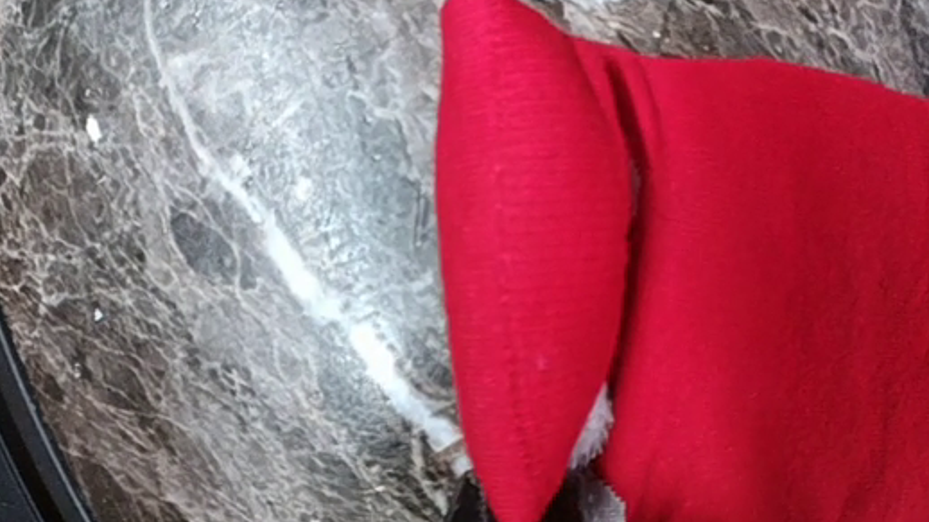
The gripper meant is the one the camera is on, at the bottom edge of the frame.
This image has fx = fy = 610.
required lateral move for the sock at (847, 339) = right
